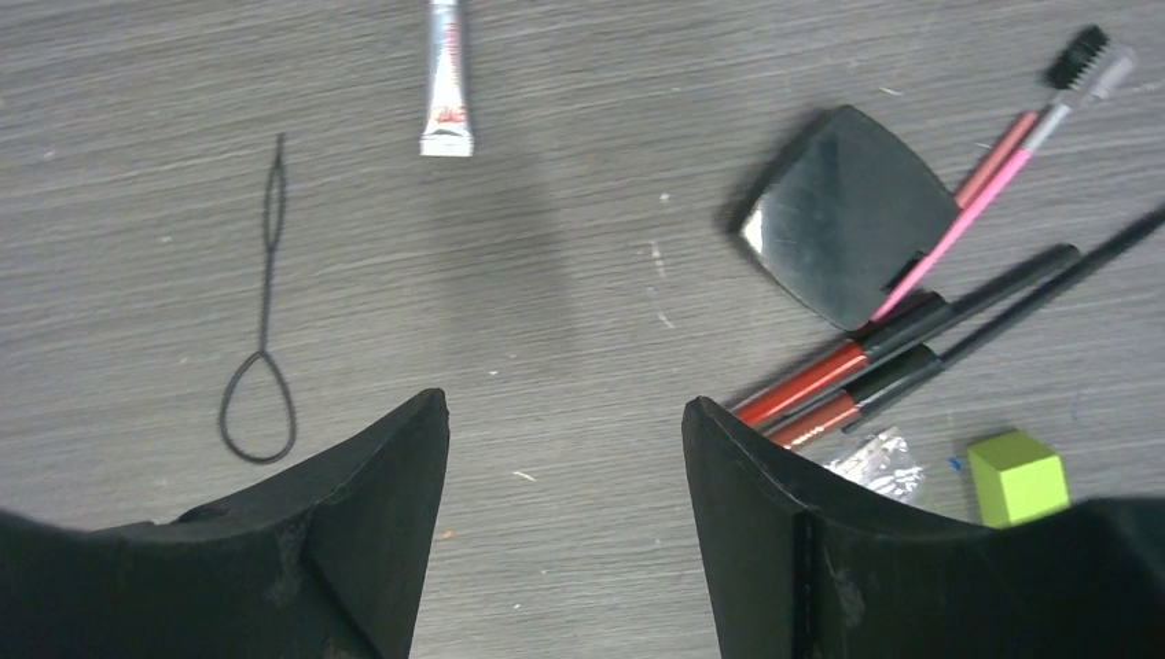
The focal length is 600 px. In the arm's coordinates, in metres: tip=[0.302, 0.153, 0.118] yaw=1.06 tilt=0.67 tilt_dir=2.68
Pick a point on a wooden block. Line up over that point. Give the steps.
Wooden block: at (1017, 467)
Going straight down, the gripper lands at: (576, 327)
Error right in the image: about 0.182 m
Error up in the image: about -0.054 m
Image right, in the arm's axes = (cos(yaw), sin(yaw)) = (cos(1.06), sin(1.06)) = (0.489, 0.872)
Image up, in the arm's axes = (-sin(yaw), cos(yaw)) = (-0.872, 0.489)
Move = error right * image right + error up * image up = 0.182 * (0.489, 0.872) + (-0.054) * (-0.872, 0.489) = (0.136, 0.132) m
Target = tip + move = (0.302, 0.153) + (0.136, 0.132) = (0.438, 0.285) m
Distance to move = sqrt(0.136^2 + 0.132^2) = 0.190 m
Lined up already (within 0.02 m)? 0.190 >= 0.02, so no
